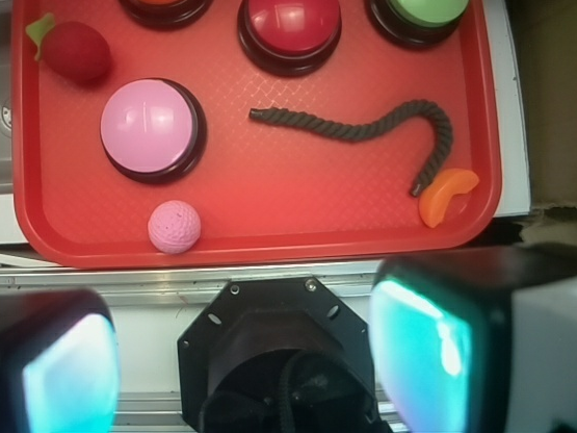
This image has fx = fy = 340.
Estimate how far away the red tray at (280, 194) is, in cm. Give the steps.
True size ≈ 41.0 cm
Opposite edges: (14, 101), (493, 95)
Apparent size = √((493 - 14)² + (101 - 95)²) = 479 px
Distance from the camera = focal length × true size / apparent size = 340 × 41.0 / 479 = 29.1 cm
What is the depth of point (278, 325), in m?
0.236
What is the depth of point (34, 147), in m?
0.288
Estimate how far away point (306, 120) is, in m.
0.287
